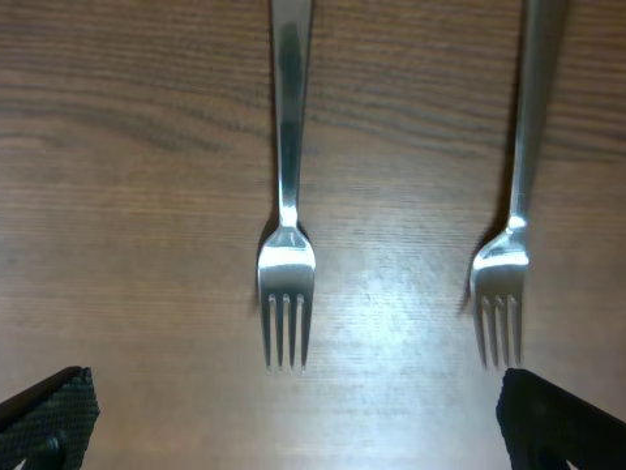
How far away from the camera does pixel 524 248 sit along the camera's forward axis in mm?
202

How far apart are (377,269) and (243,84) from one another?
4.04 inches

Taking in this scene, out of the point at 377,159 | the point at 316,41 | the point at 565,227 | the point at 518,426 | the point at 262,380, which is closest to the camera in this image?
the point at 518,426

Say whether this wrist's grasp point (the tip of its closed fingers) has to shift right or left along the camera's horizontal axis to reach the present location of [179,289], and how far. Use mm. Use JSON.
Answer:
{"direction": "left", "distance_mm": 58}

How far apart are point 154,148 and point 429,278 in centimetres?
13.8

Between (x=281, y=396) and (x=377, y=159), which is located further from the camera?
(x=281, y=396)

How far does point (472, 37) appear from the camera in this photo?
0.159 m

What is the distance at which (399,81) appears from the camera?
0.537 feet

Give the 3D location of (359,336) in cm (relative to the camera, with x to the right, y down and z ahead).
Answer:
(2.4, 5.2, 22.0)

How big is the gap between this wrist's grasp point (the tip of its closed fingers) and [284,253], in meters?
0.100

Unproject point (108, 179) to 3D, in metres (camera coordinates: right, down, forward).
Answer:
(-0.084, -0.023, 0.170)

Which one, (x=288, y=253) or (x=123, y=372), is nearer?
(x=288, y=253)

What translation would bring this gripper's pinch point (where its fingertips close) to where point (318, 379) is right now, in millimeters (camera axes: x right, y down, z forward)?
(8, 44, 137)

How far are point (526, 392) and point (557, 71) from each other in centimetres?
13.5

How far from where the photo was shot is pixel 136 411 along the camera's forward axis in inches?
9.13

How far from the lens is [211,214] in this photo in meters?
0.182

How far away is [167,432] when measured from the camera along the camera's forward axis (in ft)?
0.793

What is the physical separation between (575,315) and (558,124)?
10.7 centimetres

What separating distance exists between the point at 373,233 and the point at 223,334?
0.091m

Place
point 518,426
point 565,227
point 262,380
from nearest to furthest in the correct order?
point 518,426 < point 565,227 < point 262,380

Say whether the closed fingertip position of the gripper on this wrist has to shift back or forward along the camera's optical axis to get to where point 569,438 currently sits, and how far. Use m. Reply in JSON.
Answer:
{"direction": "back", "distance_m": 0.021}

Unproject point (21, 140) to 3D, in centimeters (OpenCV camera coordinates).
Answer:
(-11.5, -3.7, 16.0)

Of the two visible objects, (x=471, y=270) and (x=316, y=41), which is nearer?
(x=316, y=41)

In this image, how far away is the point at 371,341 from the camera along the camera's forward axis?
22.3 cm

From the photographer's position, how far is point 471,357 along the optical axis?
0.766 ft

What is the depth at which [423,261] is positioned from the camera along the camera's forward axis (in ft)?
0.665

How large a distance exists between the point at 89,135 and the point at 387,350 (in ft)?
0.574
